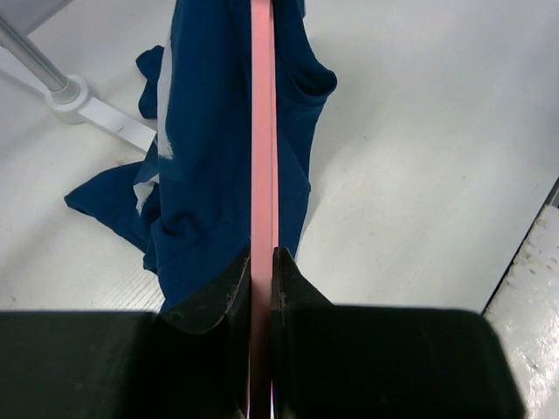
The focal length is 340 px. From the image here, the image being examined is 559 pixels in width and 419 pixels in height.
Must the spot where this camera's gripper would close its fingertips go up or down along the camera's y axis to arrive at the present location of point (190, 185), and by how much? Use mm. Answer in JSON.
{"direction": "up", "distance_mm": 43}

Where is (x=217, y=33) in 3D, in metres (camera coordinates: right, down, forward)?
(-0.033, -0.102, 0.191)

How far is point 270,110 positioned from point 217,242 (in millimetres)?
235

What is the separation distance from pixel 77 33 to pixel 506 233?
63.4 centimetres

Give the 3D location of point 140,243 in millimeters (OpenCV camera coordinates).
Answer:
(-151, 33, 379)

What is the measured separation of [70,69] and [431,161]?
19.78 inches

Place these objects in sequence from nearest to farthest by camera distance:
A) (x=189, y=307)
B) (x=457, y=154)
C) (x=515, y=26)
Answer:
1. (x=189, y=307)
2. (x=457, y=154)
3. (x=515, y=26)

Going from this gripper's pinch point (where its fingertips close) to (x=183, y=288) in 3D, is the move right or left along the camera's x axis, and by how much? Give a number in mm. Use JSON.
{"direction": "left", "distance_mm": 87}

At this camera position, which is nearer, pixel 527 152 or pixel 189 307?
pixel 189 307

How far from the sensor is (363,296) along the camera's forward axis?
1.230 ft

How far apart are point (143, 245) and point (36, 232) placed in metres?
0.136

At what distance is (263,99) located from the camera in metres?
0.131

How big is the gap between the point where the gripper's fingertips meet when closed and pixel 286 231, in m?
0.214

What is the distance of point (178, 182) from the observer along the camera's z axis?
292 millimetres

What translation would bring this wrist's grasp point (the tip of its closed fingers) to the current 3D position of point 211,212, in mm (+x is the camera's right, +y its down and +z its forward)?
(-57, -19, 183)

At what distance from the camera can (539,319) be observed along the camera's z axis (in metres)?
0.365

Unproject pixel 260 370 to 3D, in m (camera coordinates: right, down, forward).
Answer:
(-0.005, 0.047, 0.102)

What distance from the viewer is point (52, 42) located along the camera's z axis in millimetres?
484

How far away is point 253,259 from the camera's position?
0.369ft

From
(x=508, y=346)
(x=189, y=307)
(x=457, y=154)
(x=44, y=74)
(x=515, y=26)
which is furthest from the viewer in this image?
(x=515, y=26)

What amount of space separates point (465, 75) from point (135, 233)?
0.477 metres

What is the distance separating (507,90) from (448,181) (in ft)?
0.556

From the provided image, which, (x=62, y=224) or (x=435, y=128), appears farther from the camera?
(x=435, y=128)

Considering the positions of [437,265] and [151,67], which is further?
[151,67]

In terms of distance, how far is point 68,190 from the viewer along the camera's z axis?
1.356 ft

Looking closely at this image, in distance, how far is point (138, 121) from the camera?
0.442 m

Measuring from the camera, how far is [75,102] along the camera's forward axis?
1.383ft
